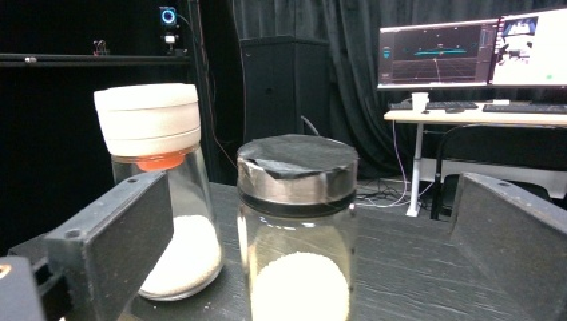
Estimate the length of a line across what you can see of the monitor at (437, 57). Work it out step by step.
Real span: about 34.5 cm
Edges: (435, 25), (440, 87)
Apparent span = sqrt((440 - 435)^2 + (87 - 25)^2) = 62 px
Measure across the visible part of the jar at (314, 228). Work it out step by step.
Real span: about 5.4 cm
Edges: (238, 228), (356, 228)
Apparent span = 356 - 238 = 118 px
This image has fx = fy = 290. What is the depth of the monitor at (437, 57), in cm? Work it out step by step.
Depth = focal length * real span / apparent span = 290 * 34.5 / 62 = 161.4 cm
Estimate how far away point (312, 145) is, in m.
0.139
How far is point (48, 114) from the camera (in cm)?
100.2
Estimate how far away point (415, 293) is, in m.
0.187
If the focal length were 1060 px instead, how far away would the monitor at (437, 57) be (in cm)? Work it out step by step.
Depth = focal length * real span / apparent span = 1060 * 34.5 / 62 = 589.8 cm
